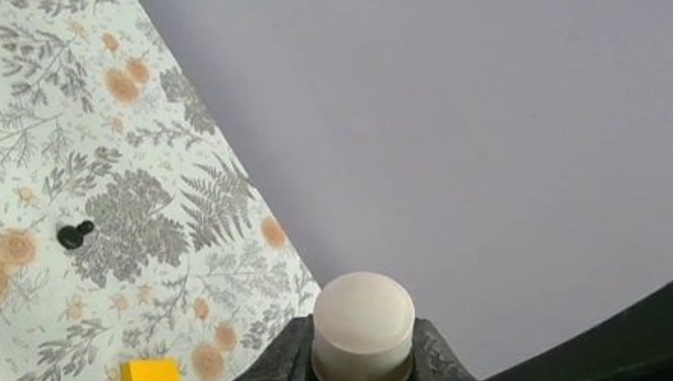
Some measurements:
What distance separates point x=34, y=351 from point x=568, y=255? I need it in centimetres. 56.0
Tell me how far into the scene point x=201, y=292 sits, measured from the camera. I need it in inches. 26.1
